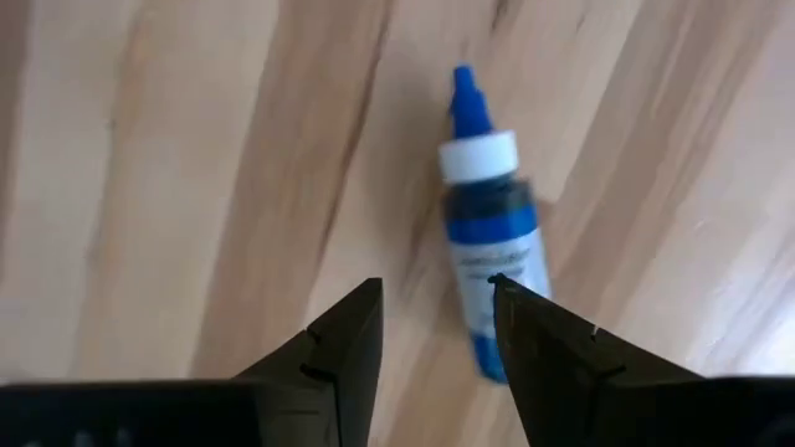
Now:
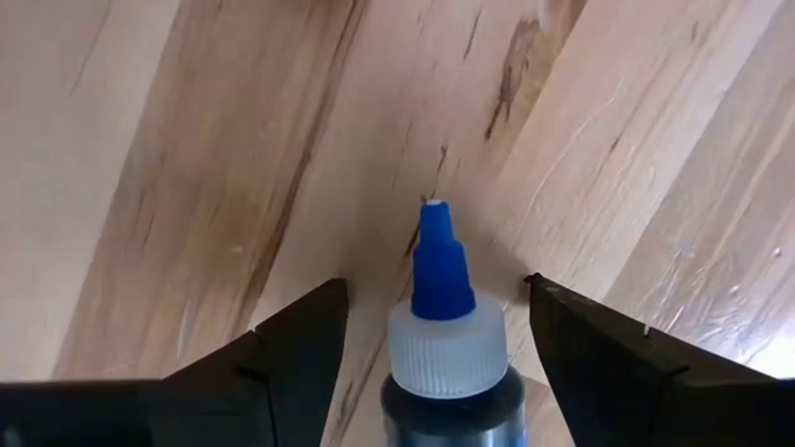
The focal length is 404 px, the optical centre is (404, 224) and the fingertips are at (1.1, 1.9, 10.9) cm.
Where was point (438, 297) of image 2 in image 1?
[471, 123]
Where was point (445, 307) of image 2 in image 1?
[475, 128]
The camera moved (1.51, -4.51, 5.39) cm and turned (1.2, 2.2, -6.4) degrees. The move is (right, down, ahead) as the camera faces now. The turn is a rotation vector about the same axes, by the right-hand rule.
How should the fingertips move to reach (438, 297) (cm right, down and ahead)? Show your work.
In image 1: (471, 123)
Lens distortion: small
With the camera's turn undone = (471, 123) rotated by (-1.2, -2.2, 6.4) degrees = (465, 140)
Disparity in y = 140 − 297 = -157 px
Pixels from centre = 140 − 224 = -84 px
Depth = (focal length × move down − pixels from centre × move ahead) ÷ disparity = (404 × (-4.51) − (-84) × 5.39) ÷ (-157) = (-1822.04 − (-452.76)) ÷ (-157) = -1369.28 ÷ (-157) = 8.7 cm
Right of the camera = (x − centre x) × depth ÷ focal length = (438 − 404) × 8.7 ÷ 404 = 0.7 cm
Down from the camera = (y − centre y) × depth ÷ focal length = (297 − 224) × 8.7 ÷ 404 = 1.6 cm
From the fingertips = (right, down, depth) − fingertips = (0.7, 1.6, 8.7) − (1.1, 1.9, 10.9) = (-0.4, -0.3, -2.2) cm
Would closing now pinch that exact spot? maybe
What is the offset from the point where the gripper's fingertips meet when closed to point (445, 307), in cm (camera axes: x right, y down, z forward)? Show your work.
In image 1: (475, 128)
Lens distortion: small
With the camera's turn undone = (475, 128) rotated by (-1.2, -2.2, 6.4) degrees = (469, 145)
Disparity in y = 145 − 307 = -162 px
Pixels from centre = 145 − 224 = -79 px
Depth = (focal length × move down − pixels from centre × move ahead) ÷ disparity = (404 × (-4.51) − (-79) × 5.39) ÷ (-162) = (-1822.04 − (-425.81)) ÷ (-162) = -1396.23 ÷ (-162) = 8.6 cm
Right of the camera = (x − centre x) × depth ÷ focal length = (445 − 404) × 8.6 ÷ 404 = 0.9 cm
Down from the camera = (y − centre y) × depth ÷ focal length = (307 − 224) × 8.6 ÷ 404 = 1.8 cm
From the fingertips = (right, down, depth) − fingertips = (0.9, 1.8, 8.6) − (1.1, 1.9, 10.9) = (-0.2, -0.1, -2.3) cm
Would closing now pinch that exact spot? yes
